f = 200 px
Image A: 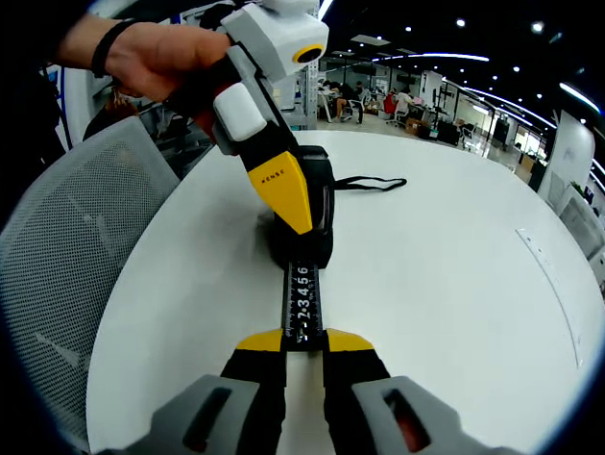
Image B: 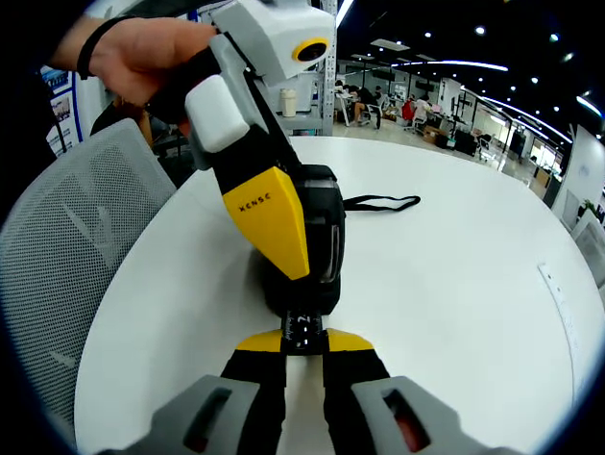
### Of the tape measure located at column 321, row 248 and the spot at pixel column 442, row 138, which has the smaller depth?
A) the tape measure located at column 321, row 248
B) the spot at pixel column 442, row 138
A)

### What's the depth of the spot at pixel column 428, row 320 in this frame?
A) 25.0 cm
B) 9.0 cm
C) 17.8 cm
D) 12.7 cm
D)

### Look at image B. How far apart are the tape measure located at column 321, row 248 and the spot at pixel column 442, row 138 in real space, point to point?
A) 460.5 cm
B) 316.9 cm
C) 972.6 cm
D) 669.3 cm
A)

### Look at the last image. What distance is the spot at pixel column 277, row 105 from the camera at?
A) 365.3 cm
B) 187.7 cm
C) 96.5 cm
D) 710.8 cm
C)

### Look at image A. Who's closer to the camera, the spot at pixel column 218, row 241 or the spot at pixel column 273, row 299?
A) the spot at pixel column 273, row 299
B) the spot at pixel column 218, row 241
A)

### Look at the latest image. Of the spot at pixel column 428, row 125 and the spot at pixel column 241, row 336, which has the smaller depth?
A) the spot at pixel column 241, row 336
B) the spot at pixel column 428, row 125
A)

